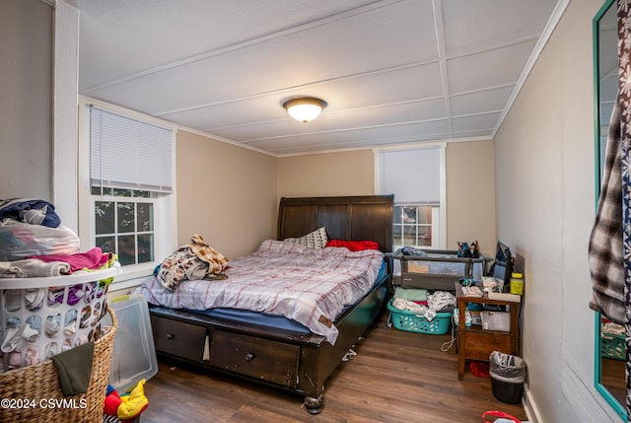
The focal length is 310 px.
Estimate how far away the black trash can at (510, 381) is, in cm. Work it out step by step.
Opposite edges: (508, 353), (508, 404)
Physical size: about 35.5 cm
Apparent size = 404 - 353 = 51 px
Depth = focal length * physical size / apparent size = 310 * 35.5 / 51 = 215.8 cm
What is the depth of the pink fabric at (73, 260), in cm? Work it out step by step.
Opposite edges: (31, 258), (99, 248)
Physical size: about 22.8 cm
Apparent size = sqrt((99 - 31)^2 + (258 - 248)^2) = 69 px
Depth = focal length * physical size / apparent size = 310 * 22.8 / 69 = 102.4 cm
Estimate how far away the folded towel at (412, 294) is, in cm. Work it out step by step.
Opposite edges: (394, 292), (427, 296)
Physical size: about 40.3 cm
Apparent size = sqrt((427 - 394)^2 + (296 - 292)^2) = 33 px
Depth = focal length * physical size / apparent size = 310 * 40.3 / 33 = 378.6 cm
